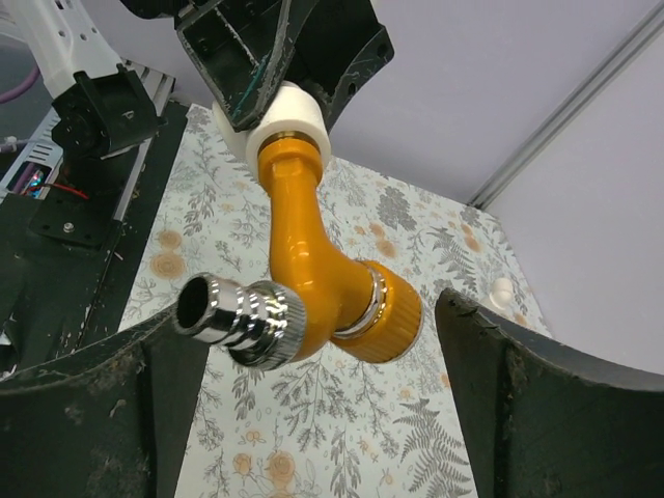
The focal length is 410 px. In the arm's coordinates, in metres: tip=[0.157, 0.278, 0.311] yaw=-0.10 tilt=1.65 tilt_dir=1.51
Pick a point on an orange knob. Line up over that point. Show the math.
Orange knob: at (390, 332)
Going straight down, the gripper lands at: (324, 298)
Gap right in the picture: about 0.027 m
Gap up in the picture: about -0.007 m
Picture right, in the arm's axes = (cos(yaw), sin(yaw)) = (cos(-0.10), sin(-0.10)) = (0.995, -0.100)
Picture up, in the arm's axes = (-sin(yaw), cos(yaw)) = (0.100, 0.995)
Move = gap right * picture right + gap up * picture up = 0.027 * (0.995, -0.100) + (-0.007) * (0.100, 0.995) = (0.026, -0.010) m
New position = tip + move = (0.157, 0.278) + (0.026, -0.010) = (0.183, 0.268) m
Distance to move = sqrt(0.026^2 + (-0.010)^2) = 0.028 m
Already lined up (within 0.02 m)? 0.028 >= 0.02, so no
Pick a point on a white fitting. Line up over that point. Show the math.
White fitting: at (294, 111)
Going straight down, the gripper lands at: (324, 298)
Gap right in the picture: about -0.029 m
Gap up in the picture: about 0.067 m
Picture right, in the arm's axes = (cos(yaw), sin(yaw)) = (cos(-0.10), sin(-0.10)) = (0.995, -0.100)
Picture up, in the arm's axes = (-sin(yaw), cos(yaw)) = (0.100, 0.995)
Move = gap right * picture right + gap up * picture up = -0.029 * (0.995, -0.100) + 0.067 * (0.100, 0.995) = (-0.022, 0.070) m
New position = tip + move = (0.157, 0.278) + (-0.022, 0.070) = (0.135, 0.348) m
Distance to move = sqrt((-0.022)^2 + 0.070^2) = 0.073 m
Already lined up (within 0.02 m)? 0.073 >= 0.02, so no
